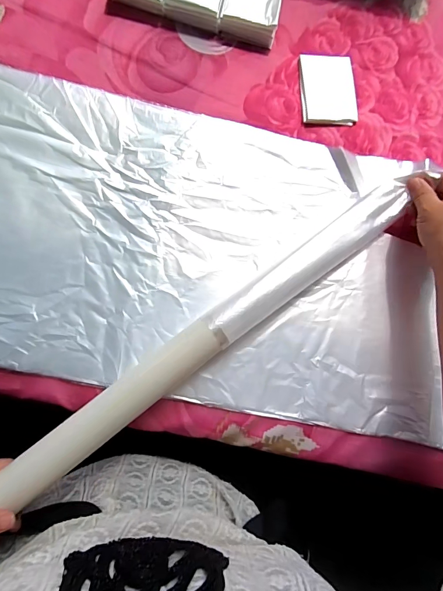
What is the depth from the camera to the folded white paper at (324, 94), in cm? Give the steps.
Opposite edges: (328, 55), (328, 125)
Actual span across the view ≈ 8.3 cm
Span in pixels = 125 − 55 = 70 px
Focal length ≈ 340 px
Depth = focal length × actual span ÷ span in pixels = 340 × 8.3 ÷ 70 = 40.3 cm
